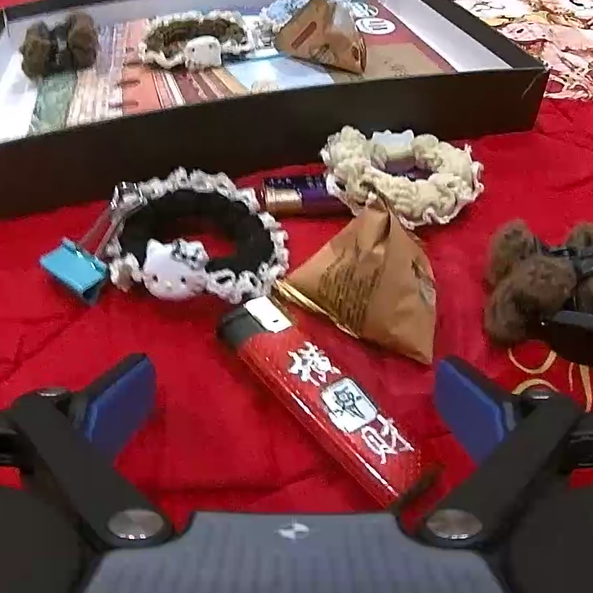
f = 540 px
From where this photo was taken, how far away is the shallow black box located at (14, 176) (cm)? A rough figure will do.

approximately 22 cm

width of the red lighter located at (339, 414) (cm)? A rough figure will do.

approximately 2 cm

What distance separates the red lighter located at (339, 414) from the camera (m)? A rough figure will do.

approximately 0.15 m

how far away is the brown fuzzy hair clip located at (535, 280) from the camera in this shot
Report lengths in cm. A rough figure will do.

approximately 17 cm

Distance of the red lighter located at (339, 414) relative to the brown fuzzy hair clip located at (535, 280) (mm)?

approximately 79 mm

